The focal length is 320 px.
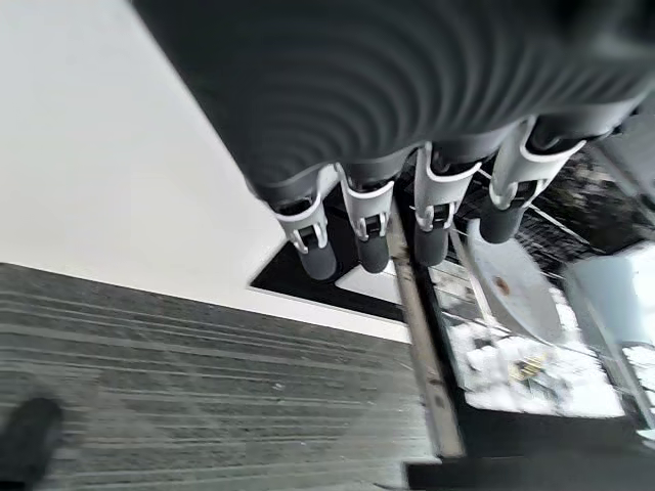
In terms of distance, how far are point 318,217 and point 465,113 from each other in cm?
6.9

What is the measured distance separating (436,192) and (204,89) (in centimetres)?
9.6

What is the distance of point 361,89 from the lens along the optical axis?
0.064m

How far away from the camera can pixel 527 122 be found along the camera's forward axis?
4.04 inches

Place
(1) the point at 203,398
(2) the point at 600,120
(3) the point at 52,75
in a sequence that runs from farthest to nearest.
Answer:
(1) the point at 203,398 > (3) the point at 52,75 > (2) the point at 600,120

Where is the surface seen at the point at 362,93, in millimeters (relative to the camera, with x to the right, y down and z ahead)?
(6, -34, 65)

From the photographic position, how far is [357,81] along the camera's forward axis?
0.207 feet

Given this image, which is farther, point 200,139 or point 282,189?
point 200,139

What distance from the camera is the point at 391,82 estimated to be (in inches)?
2.51

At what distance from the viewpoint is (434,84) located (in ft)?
0.212

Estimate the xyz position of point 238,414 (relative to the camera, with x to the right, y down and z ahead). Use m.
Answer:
(-0.185, 0.289, 0.618)

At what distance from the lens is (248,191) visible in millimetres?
480

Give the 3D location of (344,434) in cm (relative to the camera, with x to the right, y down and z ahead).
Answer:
(2.1, 40.6, 76.9)

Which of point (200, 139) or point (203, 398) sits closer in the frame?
point (200, 139)

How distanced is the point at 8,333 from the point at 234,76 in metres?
0.576

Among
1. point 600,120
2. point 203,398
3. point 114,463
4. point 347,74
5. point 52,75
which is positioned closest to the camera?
point 347,74

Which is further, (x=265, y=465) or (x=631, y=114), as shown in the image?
(x=265, y=465)

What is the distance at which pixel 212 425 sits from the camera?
1.901 ft

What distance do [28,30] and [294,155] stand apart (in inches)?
15.61

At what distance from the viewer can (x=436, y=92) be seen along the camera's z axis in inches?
2.61

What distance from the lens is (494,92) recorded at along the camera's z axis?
68 mm

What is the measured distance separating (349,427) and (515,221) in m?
0.761

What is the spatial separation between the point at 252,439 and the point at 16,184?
551 millimetres
